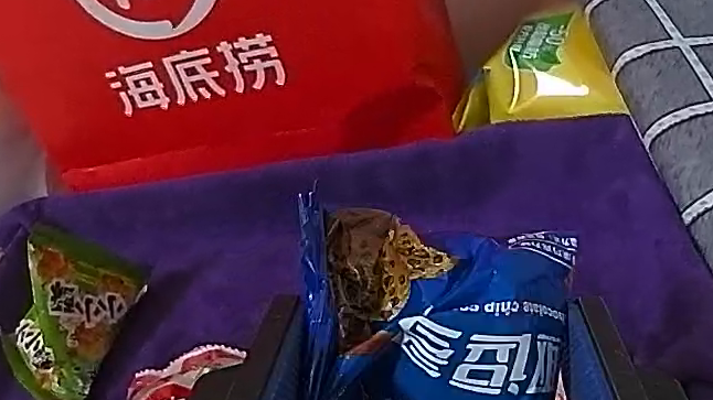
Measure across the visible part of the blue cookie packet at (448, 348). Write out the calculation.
Real size ~ 4.2 cm
Opposite edges: (307, 335), (562, 359)
Size in pixels = sqrt((562 - 307)**2 + (359 - 335)**2) = 256 px
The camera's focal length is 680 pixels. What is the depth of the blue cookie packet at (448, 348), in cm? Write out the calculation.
Depth = focal length * real size / size in pixels = 680 * 4.2 / 256 = 11.2 cm
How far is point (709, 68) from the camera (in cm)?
27.1
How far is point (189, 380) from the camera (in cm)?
23.5
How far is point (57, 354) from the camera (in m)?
0.25
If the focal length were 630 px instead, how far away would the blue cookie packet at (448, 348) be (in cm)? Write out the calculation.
Depth = focal length * real size / size in pixels = 630 * 4.2 / 256 = 10.3 cm
